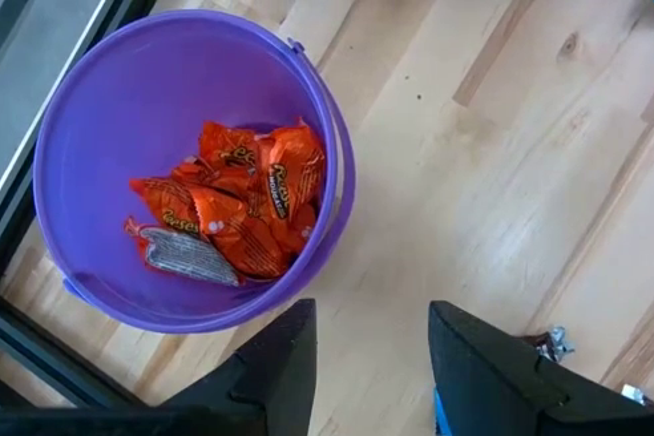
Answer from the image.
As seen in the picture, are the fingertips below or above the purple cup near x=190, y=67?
below
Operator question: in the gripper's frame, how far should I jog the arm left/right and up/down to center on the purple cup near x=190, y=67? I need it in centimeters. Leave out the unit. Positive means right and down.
[-8.8, -6.6]
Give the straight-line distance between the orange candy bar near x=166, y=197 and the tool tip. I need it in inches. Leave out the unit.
7.5
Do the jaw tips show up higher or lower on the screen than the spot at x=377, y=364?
higher
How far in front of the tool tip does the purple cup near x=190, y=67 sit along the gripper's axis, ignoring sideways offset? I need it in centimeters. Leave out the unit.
15.1
